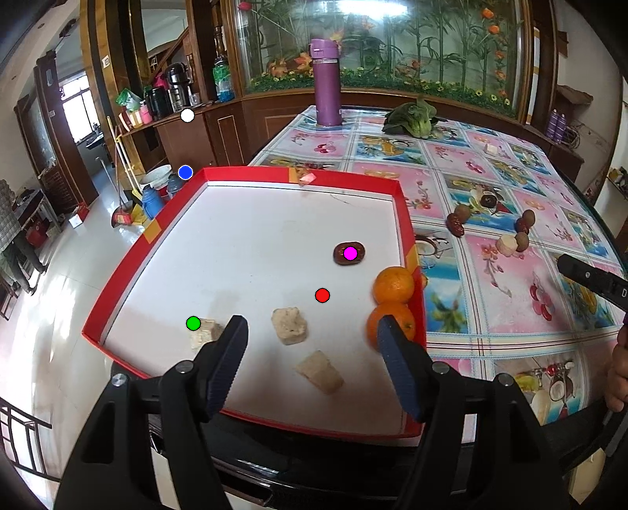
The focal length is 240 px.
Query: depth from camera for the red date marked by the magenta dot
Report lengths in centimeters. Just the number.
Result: 20
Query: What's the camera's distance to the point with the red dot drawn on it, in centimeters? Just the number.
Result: 19
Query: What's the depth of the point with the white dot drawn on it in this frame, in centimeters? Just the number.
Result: 114
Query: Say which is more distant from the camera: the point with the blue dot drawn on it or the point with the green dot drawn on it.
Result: point with the blue dot drawn on it
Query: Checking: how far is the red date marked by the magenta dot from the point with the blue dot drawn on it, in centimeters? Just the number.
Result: 170
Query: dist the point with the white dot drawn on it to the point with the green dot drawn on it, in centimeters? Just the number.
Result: 151
